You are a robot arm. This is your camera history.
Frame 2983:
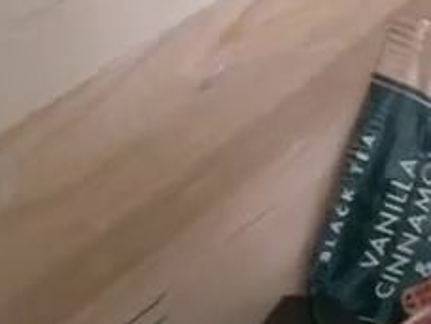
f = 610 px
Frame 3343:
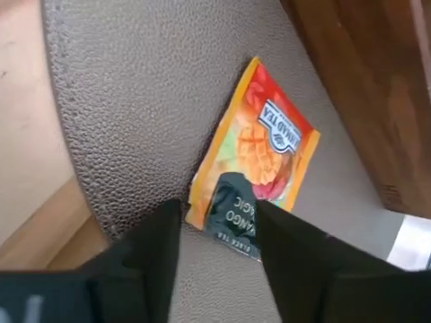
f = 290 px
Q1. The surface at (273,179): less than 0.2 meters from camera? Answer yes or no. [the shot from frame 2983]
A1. yes

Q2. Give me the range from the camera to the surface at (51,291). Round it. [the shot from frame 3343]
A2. 0.03 meters

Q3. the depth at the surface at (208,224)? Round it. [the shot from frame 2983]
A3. 0.10 meters

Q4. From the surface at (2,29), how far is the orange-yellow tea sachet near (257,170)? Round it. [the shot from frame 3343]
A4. 0.10 meters

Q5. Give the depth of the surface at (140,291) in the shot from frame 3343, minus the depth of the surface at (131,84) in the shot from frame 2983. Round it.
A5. -0.03 meters

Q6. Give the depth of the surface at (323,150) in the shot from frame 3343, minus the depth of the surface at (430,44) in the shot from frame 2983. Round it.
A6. 0.07 meters

